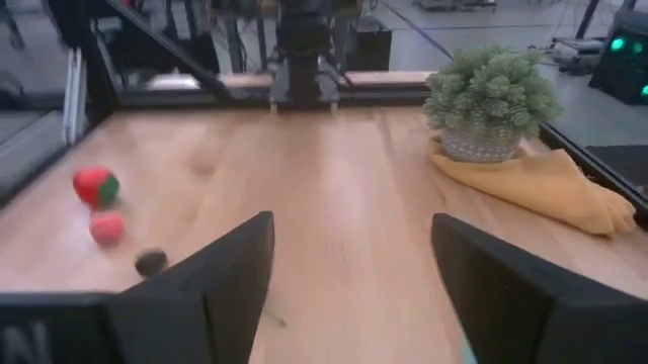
Work out how far the surface at [617, 58] is from the camera's viewpoint.
A: 262 centimetres
B: 422 centimetres

A

How far away from the viewer does the surface at [399, 120] sit?
A: 122 centimetres
B: 25 centimetres
C: 55 centimetres

C

How far from the camera would you say the surface at [168, 109] is?
A: 29 centimetres
B: 126 centimetres
C: 60 centimetres

C

Depth of the surface at [450, 24] from the viewer?
A: 779 centimetres
B: 429 centimetres

B

Which object has the greater depth, the surface at [404, 49] or the surface at [600, 78]?
A: the surface at [404, 49]
B: the surface at [600, 78]

A

So how far is the surface at [404, 49] from the surface at [617, 58]?
A: 187 centimetres
B: 96 centimetres

A

